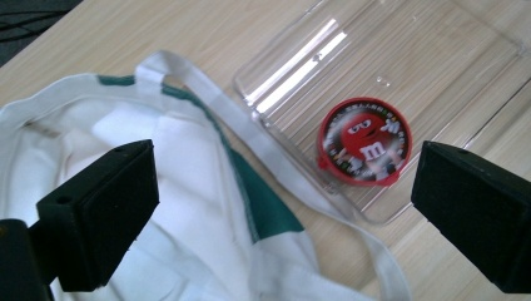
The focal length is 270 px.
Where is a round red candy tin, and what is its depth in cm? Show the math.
Pixel: (363, 142)
Opposite edges: (318, 141), (411, 141)
Apparent span = 411 - 318 = 93 px
Actual span ~ 6.5 cm
Depth = focal length * actual span / apparent span = 270 * 6.5 / 93 = 18.9 cm
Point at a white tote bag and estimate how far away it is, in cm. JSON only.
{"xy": [222, 247], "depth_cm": 25.0}
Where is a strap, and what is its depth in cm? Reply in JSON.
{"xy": [164, 64], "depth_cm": 23.2}
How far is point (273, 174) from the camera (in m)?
0.276
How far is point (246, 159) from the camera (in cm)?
28.1
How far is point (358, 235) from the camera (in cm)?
25.7
